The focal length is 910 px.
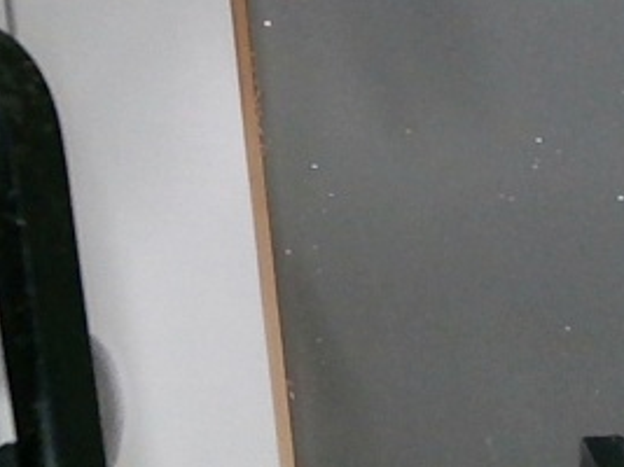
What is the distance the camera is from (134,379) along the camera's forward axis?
0.741 feet

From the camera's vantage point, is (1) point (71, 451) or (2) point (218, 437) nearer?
(1) point (71, 451)

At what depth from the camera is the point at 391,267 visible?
0.29 metres

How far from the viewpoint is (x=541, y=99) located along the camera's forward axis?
0.26 m

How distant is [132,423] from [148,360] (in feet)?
0.05

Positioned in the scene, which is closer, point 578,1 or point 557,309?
point 578,1

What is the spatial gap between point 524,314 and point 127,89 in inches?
5.50

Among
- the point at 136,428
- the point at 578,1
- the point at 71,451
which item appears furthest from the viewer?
the point at 578,1

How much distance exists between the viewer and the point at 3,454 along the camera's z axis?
151 millimetres

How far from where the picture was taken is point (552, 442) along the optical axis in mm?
290

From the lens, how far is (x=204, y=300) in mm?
262

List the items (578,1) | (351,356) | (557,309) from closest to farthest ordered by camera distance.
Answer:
1. (578,1)
2. (557,309)
3. (351,356)

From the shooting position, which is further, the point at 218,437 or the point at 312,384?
the point at 312,384

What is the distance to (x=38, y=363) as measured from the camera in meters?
0.14

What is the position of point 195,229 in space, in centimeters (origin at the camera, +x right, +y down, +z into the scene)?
(-3.2, -0.1, 25.7)

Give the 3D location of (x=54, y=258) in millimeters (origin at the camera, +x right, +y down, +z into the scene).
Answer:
(-37, 3, 135)

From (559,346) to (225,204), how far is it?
0.367 ft

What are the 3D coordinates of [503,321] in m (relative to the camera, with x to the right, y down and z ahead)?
(0.061, 0.027, 0.285)

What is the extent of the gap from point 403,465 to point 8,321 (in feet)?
0.67

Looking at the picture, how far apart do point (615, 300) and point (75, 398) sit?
0.594ft

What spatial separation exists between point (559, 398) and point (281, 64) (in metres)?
0.14

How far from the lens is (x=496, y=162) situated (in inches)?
10.70

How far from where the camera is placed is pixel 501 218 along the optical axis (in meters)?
0.28
